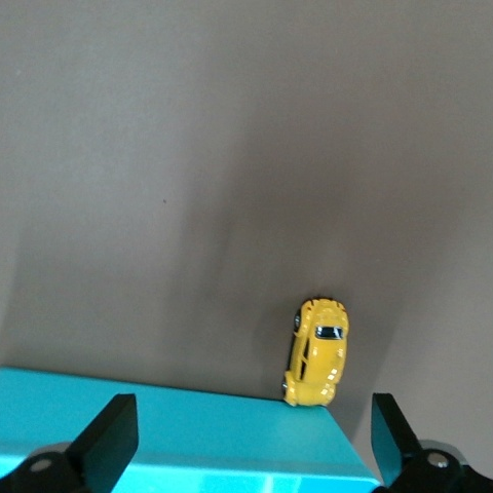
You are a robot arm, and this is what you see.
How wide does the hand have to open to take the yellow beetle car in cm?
4.9 centimetres
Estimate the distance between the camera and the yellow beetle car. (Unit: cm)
35.5 centimetres
